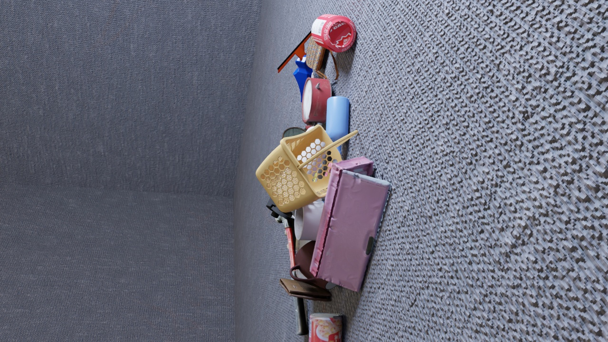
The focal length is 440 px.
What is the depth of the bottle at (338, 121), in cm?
93.2
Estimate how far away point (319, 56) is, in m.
1.087
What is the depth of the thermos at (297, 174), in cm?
99.8
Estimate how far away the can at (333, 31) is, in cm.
97.5
